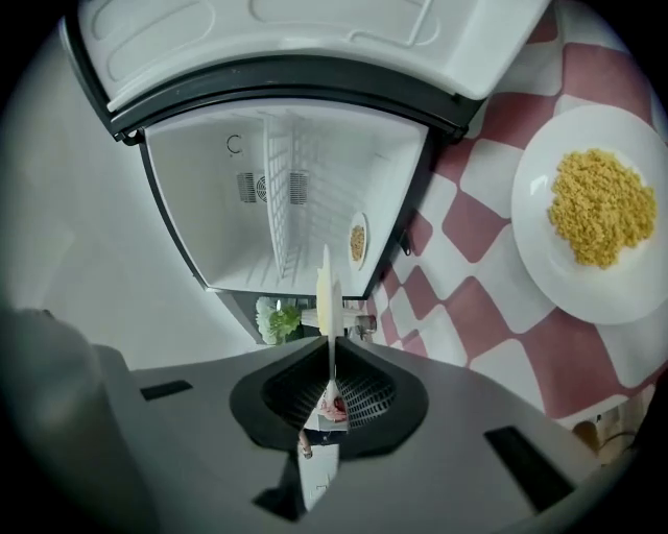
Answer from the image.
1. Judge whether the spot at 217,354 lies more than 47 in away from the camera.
yes
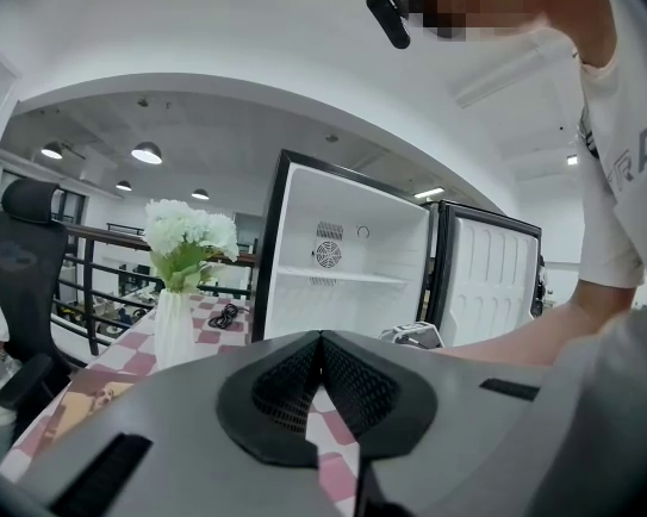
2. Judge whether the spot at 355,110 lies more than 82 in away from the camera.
no
